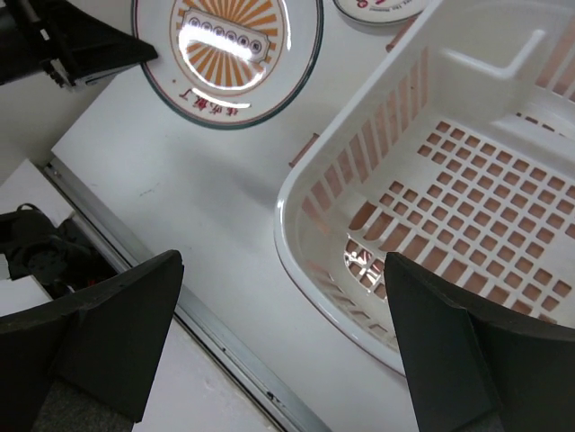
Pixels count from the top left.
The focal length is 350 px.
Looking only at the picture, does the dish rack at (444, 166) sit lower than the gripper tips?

no

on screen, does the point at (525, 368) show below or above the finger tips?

below

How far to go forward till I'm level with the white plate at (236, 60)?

roughly 26.8 cm

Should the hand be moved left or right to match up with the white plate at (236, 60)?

left

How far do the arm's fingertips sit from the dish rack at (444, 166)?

roughly 38.3 cm

